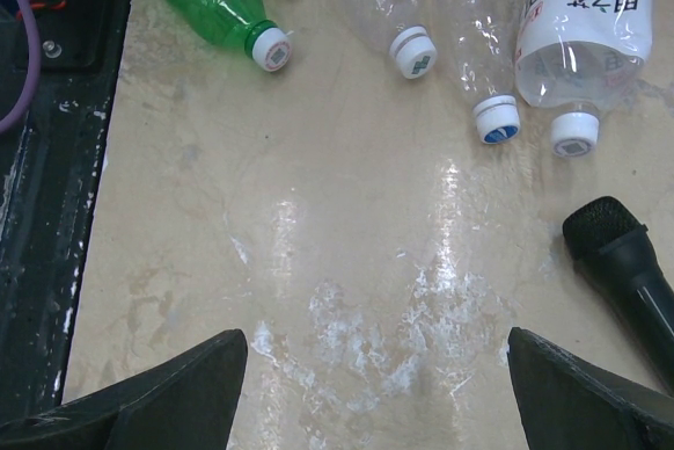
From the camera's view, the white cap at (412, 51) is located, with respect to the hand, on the right.
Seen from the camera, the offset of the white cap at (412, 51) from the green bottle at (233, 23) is 5.3 in right, 1.2 in down and 0.7 in back.
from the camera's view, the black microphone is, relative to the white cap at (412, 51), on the right.
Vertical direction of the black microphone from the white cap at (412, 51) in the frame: down
